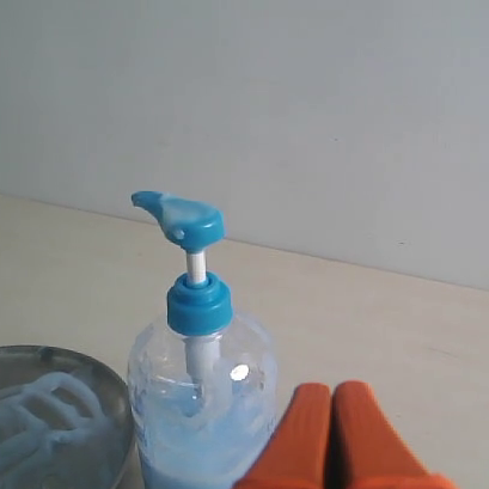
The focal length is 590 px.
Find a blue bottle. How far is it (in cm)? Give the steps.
Location: (200, 407)
Endpoints: (127, 372), (276, 368)
Span in the image = sqrt((276 - 127)^2 + (372 - 368)^2) = 149 px
True span: about 8.6 cm
Depth = focal length * true span / span in the image = 590 * 8.6 / 149 = 34.1 cm
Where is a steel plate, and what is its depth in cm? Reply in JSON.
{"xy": [112, 413], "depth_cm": 52.9}
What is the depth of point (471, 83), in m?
0.597
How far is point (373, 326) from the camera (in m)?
0.651
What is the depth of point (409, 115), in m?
0.635
